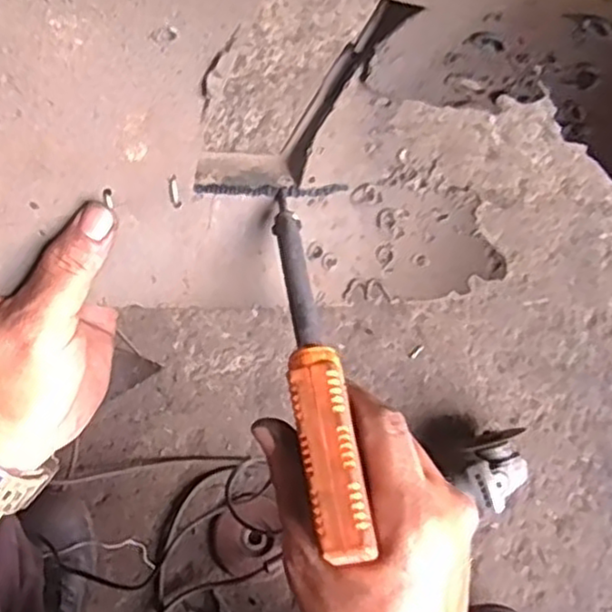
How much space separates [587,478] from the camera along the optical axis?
915 millimetres

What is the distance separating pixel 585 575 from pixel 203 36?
2.656ft

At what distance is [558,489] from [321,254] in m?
0.65

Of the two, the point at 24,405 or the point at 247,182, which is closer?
the point at 24,405

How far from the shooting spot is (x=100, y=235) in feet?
0.99

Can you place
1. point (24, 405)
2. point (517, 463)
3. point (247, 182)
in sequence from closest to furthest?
point (24, 405) < point (247, 182) < point (517, 463)

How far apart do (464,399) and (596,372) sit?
169 mm

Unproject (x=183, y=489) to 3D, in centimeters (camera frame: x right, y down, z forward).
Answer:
(-14.8, 21.9, 83.5)

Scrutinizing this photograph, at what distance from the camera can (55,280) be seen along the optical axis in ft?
0.96

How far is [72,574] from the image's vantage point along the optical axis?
0.72 m

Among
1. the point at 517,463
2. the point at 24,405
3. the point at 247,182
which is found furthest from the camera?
the point at 517,463

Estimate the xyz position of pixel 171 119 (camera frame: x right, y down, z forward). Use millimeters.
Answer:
(-59, -80, 303)

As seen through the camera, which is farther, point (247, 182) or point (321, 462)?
point (247, 182)

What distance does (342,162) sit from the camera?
36.3 centimetres

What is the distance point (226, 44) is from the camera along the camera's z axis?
27.9 cm

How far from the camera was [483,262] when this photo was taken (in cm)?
37.8

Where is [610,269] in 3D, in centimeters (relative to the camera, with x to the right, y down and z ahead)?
(38.3, -4.6, 101.4)

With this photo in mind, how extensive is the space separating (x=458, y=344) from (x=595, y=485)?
0.735ft

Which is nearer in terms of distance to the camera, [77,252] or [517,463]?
[77,252]

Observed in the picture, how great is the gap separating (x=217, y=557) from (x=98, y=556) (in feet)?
0.46

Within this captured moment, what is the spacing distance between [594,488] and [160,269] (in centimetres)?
74.4

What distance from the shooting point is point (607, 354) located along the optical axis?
3.209 feet

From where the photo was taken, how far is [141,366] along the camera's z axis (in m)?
0.87
